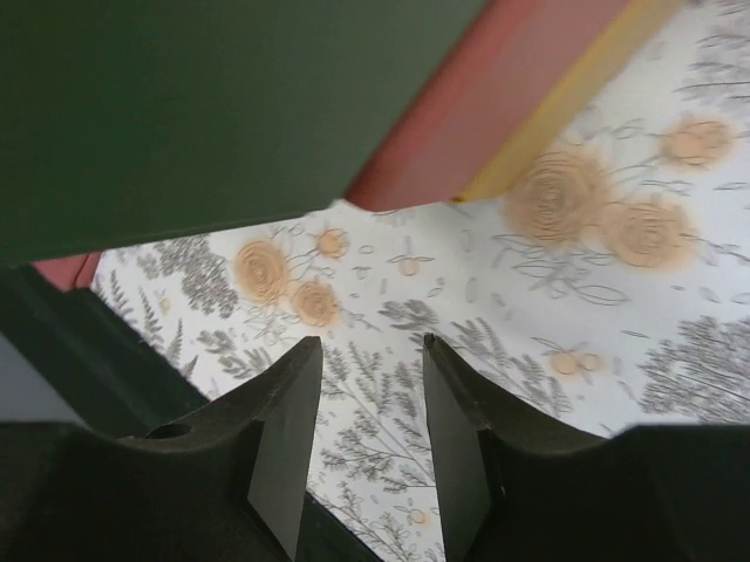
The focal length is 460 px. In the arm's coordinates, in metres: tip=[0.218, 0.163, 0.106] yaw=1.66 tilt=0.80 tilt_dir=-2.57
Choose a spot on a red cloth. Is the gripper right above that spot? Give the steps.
Red cloth: at (72, 272)
Where the gripper would land: (454, 293)
Error right in the image ≈ -0.290 m
Error up in the image ≈ -0.006 m (as if seen from straight overhead; perspective puts the point's pixel above the landing spot)
Image right, in the arm's axes = (cos(yaw), sin(yaw)) = (cos(1.66), sin(1.66)) = (-0.089, 0.996)
Image up, in the arm's axes = (-sin(yaw), cos(yaw)) = (-0.996, -0.089)
Move = error right · image right + error up · image up = -0.290 · (-0.089, 0.996) + (-0.006) · (-0.996, -0.089) = (0.032, -0.288) m
Goal = tip + move = (0.218, 0.163) + (0.032, -0.288) = (0.250, -0.125) m
Length of the move = √(0.032² + (-0.288)²) = 0.290 m
Lined up (within 0.02 m)? 0.290 ≥ 0.02, so no
